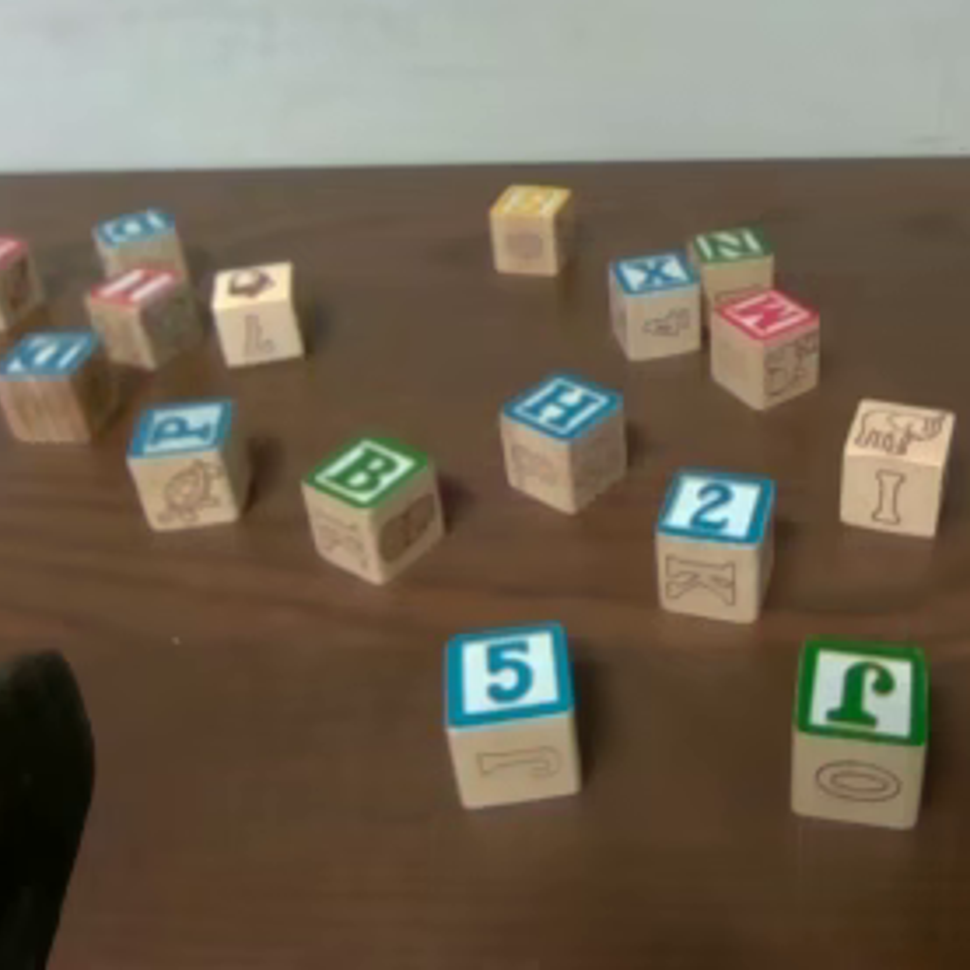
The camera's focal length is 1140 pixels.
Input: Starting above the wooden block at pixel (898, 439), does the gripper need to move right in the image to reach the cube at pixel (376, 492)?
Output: no
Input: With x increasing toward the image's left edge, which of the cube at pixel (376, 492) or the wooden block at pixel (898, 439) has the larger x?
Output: the cube
